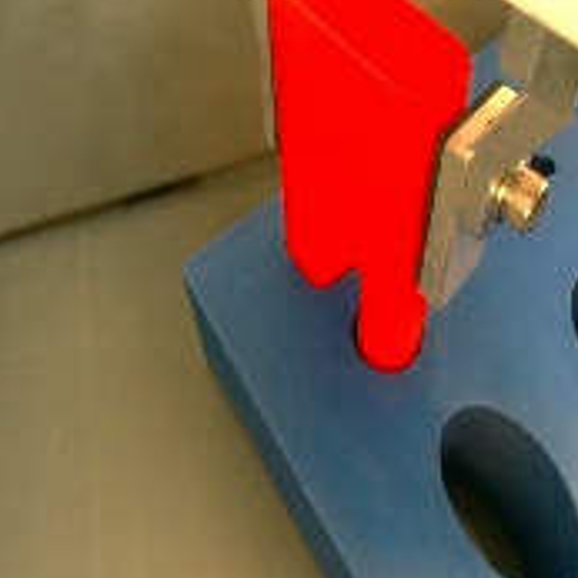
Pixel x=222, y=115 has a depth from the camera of 25.9 cm.
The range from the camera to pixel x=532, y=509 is 19.0 cm.
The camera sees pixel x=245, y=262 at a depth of 21.8 cm.
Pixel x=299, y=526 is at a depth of 18.7 cm.
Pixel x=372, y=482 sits 17.3 cm from the camera.
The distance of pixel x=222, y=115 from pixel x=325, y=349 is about 11.2 cm.
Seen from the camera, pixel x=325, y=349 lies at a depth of 19.7 cm.
